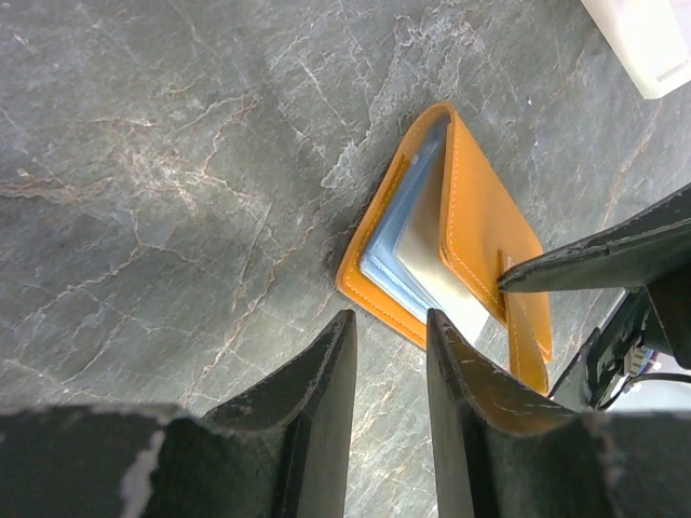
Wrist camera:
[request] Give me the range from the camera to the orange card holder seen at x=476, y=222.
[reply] 162 mm
